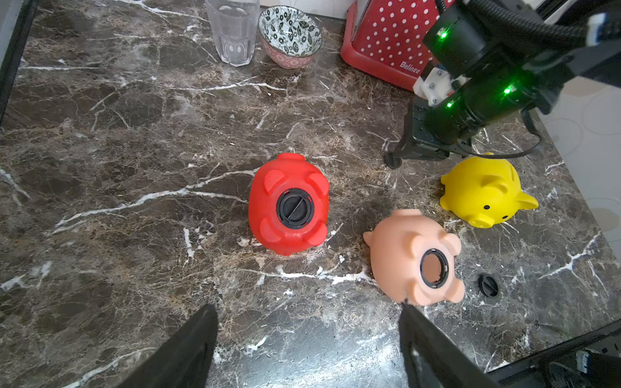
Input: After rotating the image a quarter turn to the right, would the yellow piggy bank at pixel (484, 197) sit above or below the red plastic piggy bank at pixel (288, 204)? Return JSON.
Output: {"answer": "below"}
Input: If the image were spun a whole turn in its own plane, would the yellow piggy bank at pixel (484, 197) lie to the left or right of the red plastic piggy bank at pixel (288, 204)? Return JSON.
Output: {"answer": "right"}
